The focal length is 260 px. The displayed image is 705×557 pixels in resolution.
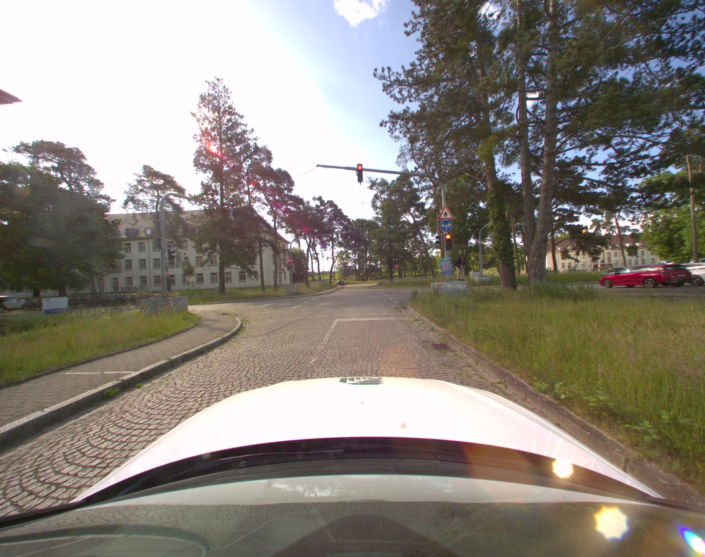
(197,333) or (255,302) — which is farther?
(255,302)

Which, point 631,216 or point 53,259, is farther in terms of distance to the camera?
point 53,259

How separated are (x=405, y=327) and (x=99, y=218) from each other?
1270 inches

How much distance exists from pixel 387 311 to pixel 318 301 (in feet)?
27.6

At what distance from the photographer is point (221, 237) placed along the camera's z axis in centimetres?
2575

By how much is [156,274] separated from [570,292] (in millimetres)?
66230

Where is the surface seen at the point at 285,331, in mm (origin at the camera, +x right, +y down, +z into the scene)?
(-2210, 1667, 8150)

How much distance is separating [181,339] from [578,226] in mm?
44259

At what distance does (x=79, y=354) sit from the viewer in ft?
18.1

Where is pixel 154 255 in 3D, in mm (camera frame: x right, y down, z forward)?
(-41759, -4297, 54135)

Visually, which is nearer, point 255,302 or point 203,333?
point 203,333

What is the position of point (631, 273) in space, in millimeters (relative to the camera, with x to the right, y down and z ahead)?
(17914, -236, 17246)

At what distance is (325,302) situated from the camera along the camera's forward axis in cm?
1826

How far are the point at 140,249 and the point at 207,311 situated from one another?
53442 mm

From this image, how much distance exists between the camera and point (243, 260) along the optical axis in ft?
81.7

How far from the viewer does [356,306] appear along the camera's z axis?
14134 mm

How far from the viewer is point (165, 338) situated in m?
7.58

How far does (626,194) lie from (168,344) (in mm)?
19691

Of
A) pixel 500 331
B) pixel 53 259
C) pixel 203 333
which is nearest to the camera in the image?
pixel 500 331

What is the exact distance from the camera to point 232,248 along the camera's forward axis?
2905 centimetres

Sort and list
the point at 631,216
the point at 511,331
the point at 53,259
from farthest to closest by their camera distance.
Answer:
the point at 53,259, the point at 631,216, the point at 511,331

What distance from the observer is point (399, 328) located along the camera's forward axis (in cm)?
795

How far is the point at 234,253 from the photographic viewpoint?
2605cm
